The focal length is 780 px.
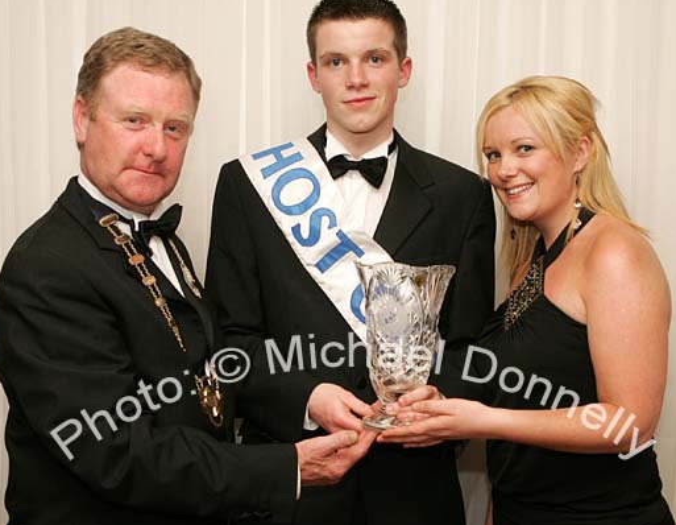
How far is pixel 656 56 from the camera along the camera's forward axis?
2.31m

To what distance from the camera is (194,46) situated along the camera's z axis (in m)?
2.33

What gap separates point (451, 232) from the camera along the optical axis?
186 cm

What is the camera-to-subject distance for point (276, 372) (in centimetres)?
178

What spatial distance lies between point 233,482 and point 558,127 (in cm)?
101

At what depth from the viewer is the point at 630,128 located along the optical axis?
2.32m

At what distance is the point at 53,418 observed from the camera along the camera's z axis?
4.37ft

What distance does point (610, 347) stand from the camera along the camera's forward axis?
1.55 metres

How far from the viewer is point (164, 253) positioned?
5.58ft

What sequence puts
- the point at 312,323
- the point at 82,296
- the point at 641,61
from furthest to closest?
the point at 641,61 > the point at 312,323 > the point at 82,296

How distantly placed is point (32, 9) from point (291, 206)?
109cm

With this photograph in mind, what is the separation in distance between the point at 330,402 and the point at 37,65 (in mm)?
1428

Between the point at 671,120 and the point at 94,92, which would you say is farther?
the point at 671,120

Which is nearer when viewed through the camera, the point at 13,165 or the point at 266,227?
the point at 266,227

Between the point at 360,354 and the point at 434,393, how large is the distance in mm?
290

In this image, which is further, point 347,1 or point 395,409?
point 347,1

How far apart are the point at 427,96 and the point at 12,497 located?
5.08 feet

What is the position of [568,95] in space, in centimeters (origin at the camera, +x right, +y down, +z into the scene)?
(51, -37, 174)

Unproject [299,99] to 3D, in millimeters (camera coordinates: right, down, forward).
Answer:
(-116, -492, 2361)

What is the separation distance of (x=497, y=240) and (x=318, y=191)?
28.5 inches

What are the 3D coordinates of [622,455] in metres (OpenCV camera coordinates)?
(0.60, 0.40, 1.64)

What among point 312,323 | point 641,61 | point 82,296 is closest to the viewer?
point 82,296

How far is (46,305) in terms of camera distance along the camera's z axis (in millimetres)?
1358
